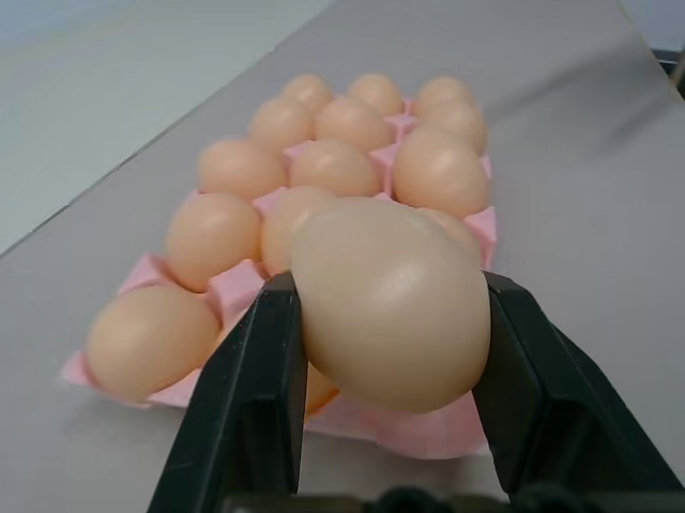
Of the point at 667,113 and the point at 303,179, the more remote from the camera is the point at 667,113.
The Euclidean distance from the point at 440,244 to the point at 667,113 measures 0.320 m.
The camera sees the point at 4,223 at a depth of 0.240 m.
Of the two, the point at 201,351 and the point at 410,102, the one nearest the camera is the point at 201,351.
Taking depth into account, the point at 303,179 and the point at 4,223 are 0.190 m apart.
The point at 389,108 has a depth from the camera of 0.254 m.
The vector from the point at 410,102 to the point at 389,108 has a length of 0.016 m.
